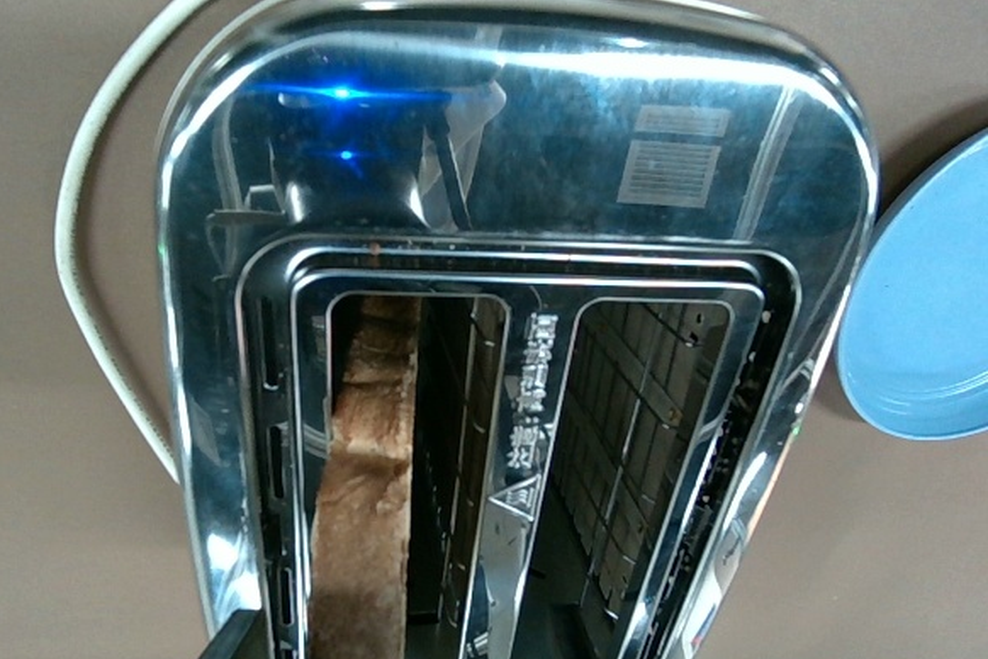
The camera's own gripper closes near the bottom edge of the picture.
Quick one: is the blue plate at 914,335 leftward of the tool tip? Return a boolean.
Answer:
False
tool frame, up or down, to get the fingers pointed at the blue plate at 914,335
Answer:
up
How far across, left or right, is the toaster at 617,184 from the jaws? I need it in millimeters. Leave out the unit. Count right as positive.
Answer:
+42
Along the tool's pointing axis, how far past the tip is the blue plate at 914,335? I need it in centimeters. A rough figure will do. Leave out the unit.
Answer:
23
